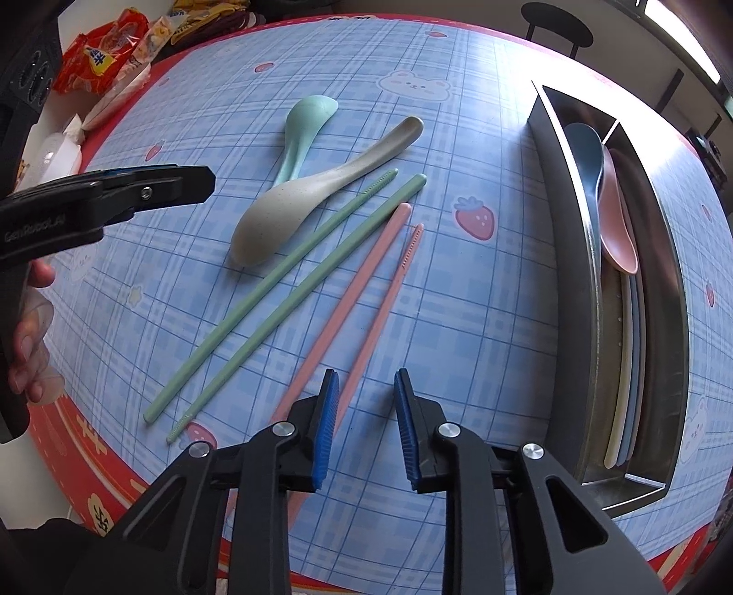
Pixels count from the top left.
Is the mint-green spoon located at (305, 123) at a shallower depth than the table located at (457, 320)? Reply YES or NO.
NO.
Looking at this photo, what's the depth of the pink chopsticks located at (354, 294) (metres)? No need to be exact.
It's about 0.14 metres away.
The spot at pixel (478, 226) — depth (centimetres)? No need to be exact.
Approximately 15 centimetres.
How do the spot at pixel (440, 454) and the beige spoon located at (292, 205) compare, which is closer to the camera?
Pretty sure it's the spot at pixel (440, 454).
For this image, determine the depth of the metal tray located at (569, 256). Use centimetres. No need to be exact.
Close to 12 centimetres.
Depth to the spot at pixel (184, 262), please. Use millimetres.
Roughly 162 millimetres from the viewpoint.
